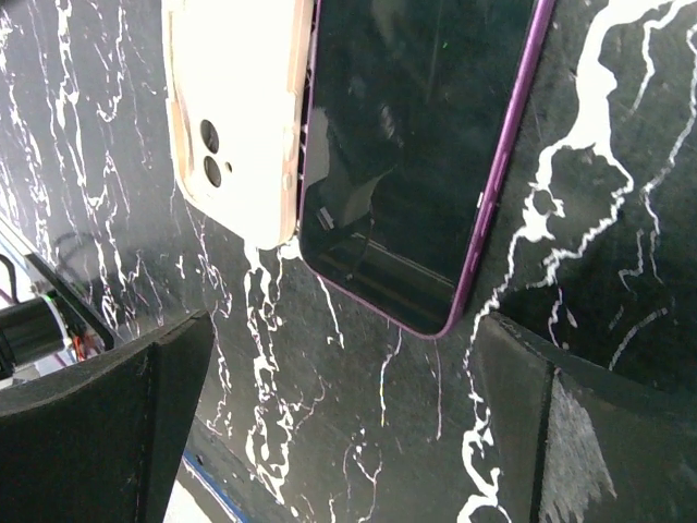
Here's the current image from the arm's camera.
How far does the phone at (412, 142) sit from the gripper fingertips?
Close to 6.0 cm.
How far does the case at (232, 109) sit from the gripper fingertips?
Close to 10.7 cm.
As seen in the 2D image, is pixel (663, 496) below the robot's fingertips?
Yes.
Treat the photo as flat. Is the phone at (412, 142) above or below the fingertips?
In the photo, the phone at (412, 142) is above the fingertips.
